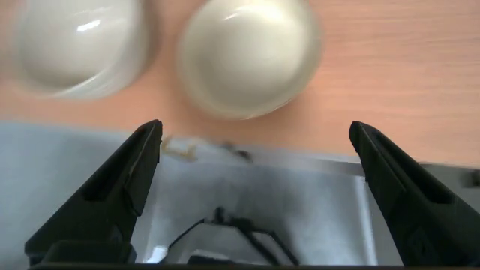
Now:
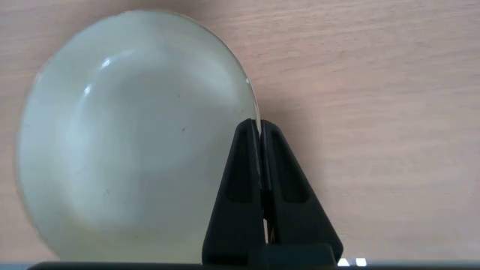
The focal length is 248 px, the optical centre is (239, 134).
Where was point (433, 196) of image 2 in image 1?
[425, 138]
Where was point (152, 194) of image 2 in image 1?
[236, 110]
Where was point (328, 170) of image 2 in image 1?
[355, 113]
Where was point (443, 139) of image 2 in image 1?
[440, 103]
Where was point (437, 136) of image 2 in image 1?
[436, 100]
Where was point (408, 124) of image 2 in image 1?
[416, 91]
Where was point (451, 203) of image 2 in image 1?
[438, 144]
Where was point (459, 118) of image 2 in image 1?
[454, 91]
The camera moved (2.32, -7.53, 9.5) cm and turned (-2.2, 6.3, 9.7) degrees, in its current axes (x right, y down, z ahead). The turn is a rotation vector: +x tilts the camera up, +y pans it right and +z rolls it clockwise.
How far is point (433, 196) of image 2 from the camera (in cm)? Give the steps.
Same point in image 1: (425, 138)
Lens distortion: small
Corrected for the turn = (425, 138) rotated by (2.2, -6.3, -9.7) degrees = (383, 102)
Parallax in y = 102 - 196 = -94 px
Pixels from centre = 102 - 134 = -32 px
Depth = (focal length * move down - pixels from centre * move ahead) / parallax = (248 * (-7.53) - (-32) * 9.5) / (-94) = (-1867.44 - (-304)) / (-94) = -1563.44 / (-94) = 16.6 cm
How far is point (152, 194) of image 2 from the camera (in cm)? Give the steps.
Same point in image 1: (236, 110)
Lens distortion: small
Corrected for the turn = (236, 110) rotated by (2.2, -6.3, -9.7) degrees = (204, 103)
Parallax in y = 103 - 194 = -91 px
Pixels from centre = 103 - 134 = -31 px
Depth = (focal length * move down - pixels from centre * move ahead) / parallax = (248 * (-7.53) - (-31) * 9.5) / (-91) = (-1867.44 - (-294.5)) / (-91) = -1572.94 / (-91) = 17.3 cm
